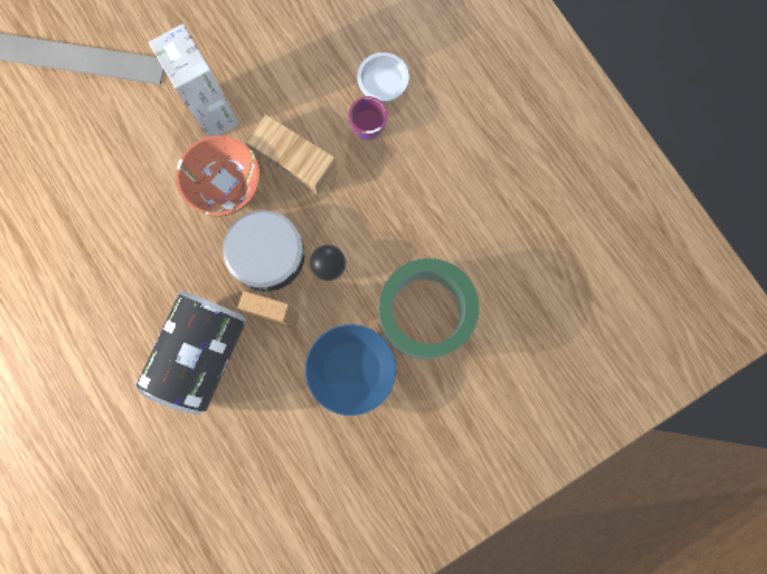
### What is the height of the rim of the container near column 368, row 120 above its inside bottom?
2.1 cm

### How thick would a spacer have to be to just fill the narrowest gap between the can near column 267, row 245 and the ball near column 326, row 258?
0.9 cm

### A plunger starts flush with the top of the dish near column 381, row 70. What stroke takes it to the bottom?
0.7 cm

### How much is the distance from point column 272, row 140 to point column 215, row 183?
8.5 cm

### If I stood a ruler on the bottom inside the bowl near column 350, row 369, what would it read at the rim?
2.6 cm

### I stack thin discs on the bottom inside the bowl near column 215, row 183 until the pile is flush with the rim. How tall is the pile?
3.8 cm

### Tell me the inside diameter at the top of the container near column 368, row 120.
3.8 cm

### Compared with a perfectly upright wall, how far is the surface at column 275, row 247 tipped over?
90 degrees

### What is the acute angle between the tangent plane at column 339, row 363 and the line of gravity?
90 degrees

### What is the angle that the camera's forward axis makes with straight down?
10 degrees

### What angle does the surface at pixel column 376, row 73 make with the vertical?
89 degrees

